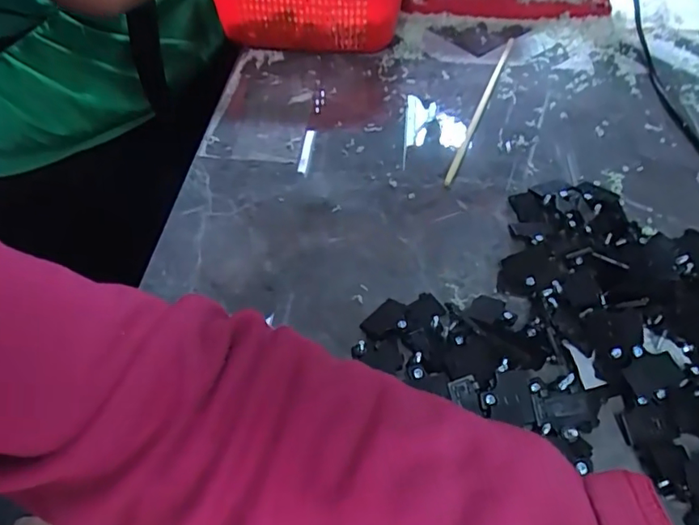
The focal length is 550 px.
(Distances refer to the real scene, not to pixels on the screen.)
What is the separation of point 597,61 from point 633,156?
0.383ft

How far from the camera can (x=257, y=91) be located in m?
0.42

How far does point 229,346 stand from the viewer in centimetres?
19.4

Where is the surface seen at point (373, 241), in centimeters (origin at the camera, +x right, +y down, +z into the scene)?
(1.4, -1.3, 33.1)

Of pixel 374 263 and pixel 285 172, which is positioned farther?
pixel 285 172

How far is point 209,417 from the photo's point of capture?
187mm

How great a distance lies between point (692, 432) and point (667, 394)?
0.74 inches

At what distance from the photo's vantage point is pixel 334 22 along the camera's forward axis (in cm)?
42.8

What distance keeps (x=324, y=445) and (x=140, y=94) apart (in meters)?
0.42

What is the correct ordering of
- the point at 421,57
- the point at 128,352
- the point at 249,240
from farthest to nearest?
the point at 421,57 > the point at 249,240 > the point at 128,352

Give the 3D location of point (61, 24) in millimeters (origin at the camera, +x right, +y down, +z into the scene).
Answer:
(-235, -194, 452)

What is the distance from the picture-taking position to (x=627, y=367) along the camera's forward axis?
259 millimetres

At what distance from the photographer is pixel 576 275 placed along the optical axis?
0.974 feet

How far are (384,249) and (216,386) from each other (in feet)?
0.52

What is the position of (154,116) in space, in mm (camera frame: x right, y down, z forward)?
(-178, -134, 508)

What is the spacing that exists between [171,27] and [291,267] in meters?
0.29

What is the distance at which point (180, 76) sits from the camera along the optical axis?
19.47 inches

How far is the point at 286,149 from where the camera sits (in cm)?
38.5

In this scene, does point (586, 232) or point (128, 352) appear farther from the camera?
point (586, 232)

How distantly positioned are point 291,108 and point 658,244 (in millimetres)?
259

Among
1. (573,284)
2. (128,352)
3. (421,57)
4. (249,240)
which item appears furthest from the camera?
(421,57)

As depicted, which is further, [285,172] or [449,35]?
[449,35]

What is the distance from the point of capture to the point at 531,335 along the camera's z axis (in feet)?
0.87
